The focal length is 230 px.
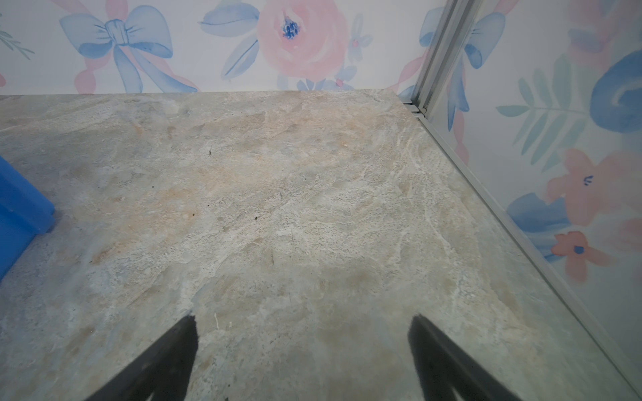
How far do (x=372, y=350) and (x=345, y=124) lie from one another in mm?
269

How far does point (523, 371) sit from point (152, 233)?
11.90 inches

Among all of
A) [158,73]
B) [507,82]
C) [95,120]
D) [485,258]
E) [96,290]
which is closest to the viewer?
[96,290]

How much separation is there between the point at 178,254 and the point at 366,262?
6.39 inches

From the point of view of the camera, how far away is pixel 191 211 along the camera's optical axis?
0.730 feet

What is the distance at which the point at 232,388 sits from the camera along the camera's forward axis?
14.0cm

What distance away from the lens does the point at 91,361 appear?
0.478ft

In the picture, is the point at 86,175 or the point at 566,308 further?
the point at 86,175

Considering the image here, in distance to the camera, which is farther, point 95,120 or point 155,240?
point 95,120

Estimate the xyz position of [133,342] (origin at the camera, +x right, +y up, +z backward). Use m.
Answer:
(-0.119, -0.092, -0.153)

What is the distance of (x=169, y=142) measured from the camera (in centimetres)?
28.9

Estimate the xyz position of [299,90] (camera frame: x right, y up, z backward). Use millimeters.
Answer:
(-16, 180, -399)

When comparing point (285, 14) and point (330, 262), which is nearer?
point (330, 262)

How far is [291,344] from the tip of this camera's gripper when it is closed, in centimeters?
7.7

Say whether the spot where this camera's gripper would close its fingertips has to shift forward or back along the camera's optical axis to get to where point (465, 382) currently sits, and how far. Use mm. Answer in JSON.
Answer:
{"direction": "back", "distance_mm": 32}

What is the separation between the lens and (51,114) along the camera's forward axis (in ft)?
1.06

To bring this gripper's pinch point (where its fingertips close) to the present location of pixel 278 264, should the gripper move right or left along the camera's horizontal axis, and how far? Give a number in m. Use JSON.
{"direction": "left", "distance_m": 0.025}

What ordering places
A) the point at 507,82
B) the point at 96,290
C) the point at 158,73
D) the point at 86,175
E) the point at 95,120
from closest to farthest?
the point at 96,290, the point at 86,175, the point at 507,82, the point at 95,120, the point at 158,73

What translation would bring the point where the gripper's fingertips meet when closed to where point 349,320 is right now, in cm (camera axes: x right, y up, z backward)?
(3.1, -3.4, -7.2)

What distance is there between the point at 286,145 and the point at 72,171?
0.786 feet

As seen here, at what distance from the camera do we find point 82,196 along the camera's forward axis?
0.23 meters

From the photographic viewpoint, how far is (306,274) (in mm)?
187

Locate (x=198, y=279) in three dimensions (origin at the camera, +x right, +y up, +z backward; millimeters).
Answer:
(-88, -61, -181)

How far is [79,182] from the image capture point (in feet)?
0.79

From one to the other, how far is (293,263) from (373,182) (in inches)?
5.07

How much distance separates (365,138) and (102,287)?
0.31 metres

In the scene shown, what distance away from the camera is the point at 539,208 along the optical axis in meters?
0.26
